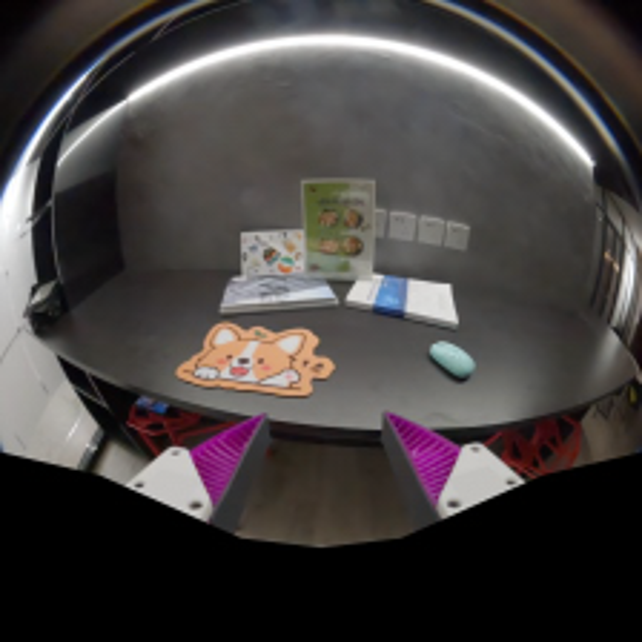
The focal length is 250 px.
[request] Can the camera see the white booklet right now? (yes/no)
[reply] yes
[request] the point at (x=276, y=480) vs the point at (x=236, y=196), which is further away
[reply] the point at (x=276, y=480)
[request] Camera distance of the point at (x=230, y=176)? Round it.
[reply] 28 in
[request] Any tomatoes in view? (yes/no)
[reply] no
